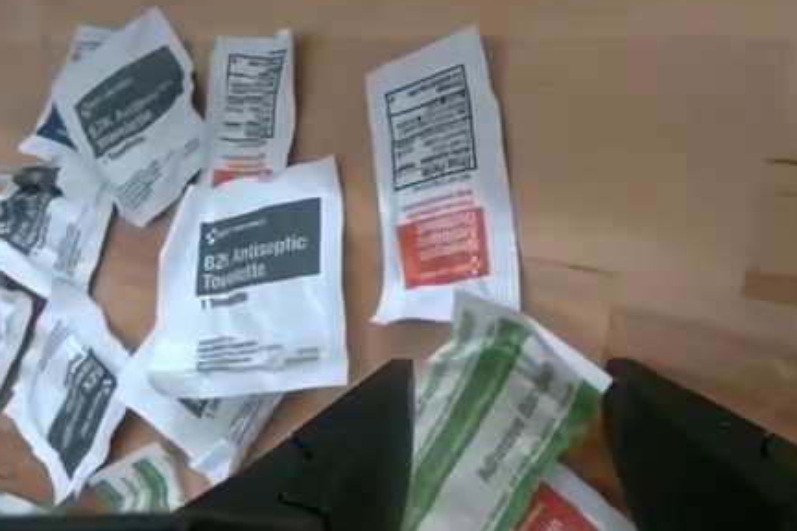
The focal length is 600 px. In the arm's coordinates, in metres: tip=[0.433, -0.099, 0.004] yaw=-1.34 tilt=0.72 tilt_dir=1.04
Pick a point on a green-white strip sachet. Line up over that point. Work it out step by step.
Green-white strip sachet: pixel (487, 434)
Going straight down, the gripper lands at: (535, 378)
Error right in the image ≈ -0.011 m
Error up in the image ≈ -0.012 m
Image right, in the arm's axes = (cos(yaw), sin(yaw)) = (cos(-1.34), sin(-1.34)) = (0.229, -0.973)
Image up, in the arm's axes = (-sin(yaw), cos(yaw)) = (0.973, 0.229)
Move = error right × image right + error up × image up = -0.011 × (0.229, -0.973) + (-0.012) × (0.973, 0.229) = (-0.014, 0.008) m
Target = tip + move = (0.433, -0.099) + (-0.014, 0.008) = (0.419, -0.091) m
Distance to move = √((-0.014)² + 0.008²) = 0.016 m
Lined up before moving (within 0.02 m)? 0.016 < 0.02, so yes
